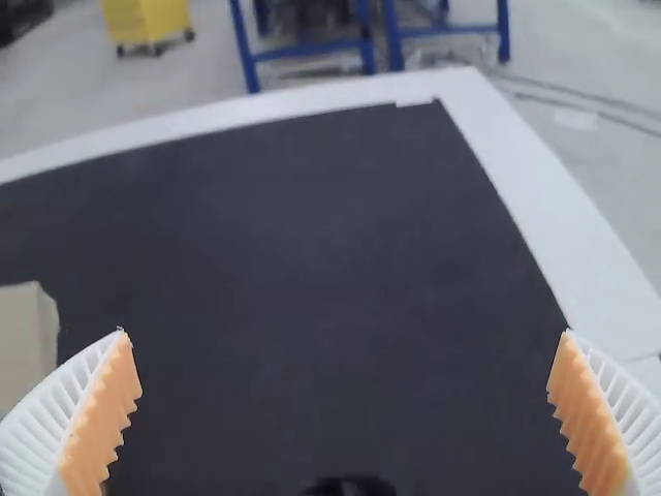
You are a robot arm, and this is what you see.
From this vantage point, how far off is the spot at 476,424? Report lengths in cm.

Somewhere near 45.8 cm.

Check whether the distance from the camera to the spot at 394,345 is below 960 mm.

Yes

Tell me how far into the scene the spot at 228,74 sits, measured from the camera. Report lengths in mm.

Estimated at 3475 mm.

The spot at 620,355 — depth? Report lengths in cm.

The spot at 620,355 sits about 48.7 cm away.

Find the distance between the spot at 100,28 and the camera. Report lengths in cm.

It's 517.2 cm away.

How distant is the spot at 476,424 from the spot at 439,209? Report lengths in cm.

I get 32.7 cm.

